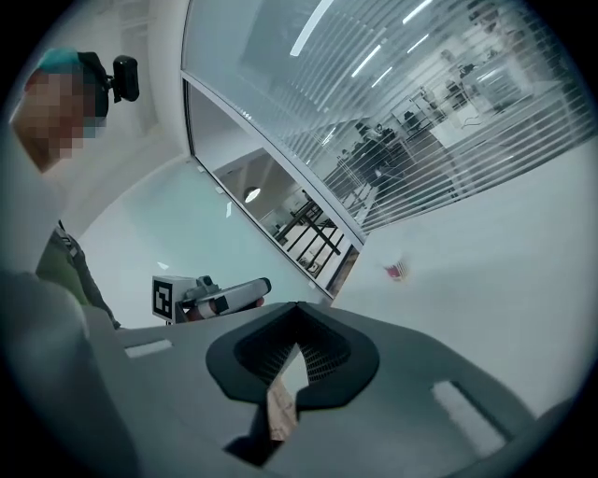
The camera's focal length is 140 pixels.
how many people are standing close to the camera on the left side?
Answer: just one
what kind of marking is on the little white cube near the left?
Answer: It has a black and white square fiducial-style marker on it.
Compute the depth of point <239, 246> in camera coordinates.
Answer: 126.4cm
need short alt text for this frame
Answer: Fisheye gripper view of a person beside an office window
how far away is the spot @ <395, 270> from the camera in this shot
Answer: 26.5cm
